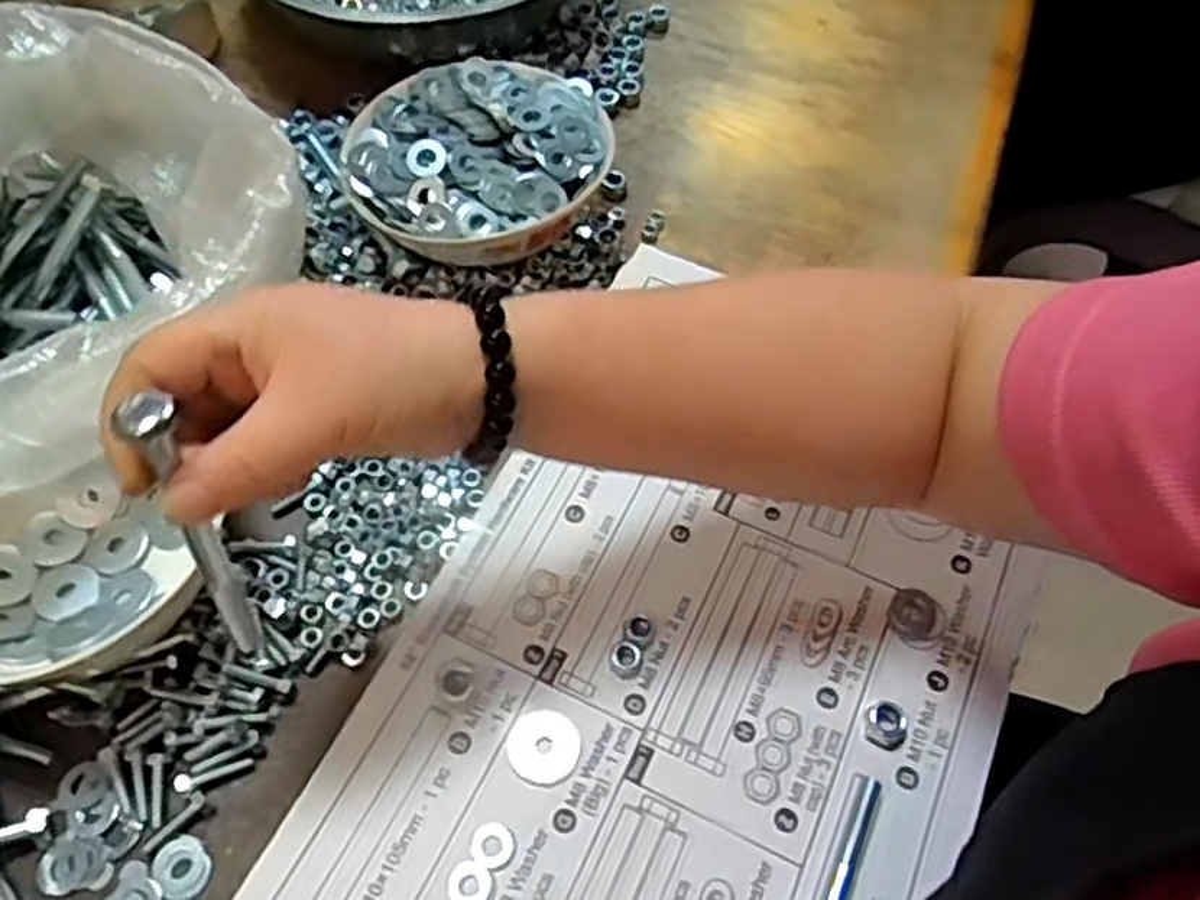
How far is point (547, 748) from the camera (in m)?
0.370
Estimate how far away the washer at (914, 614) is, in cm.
40.1
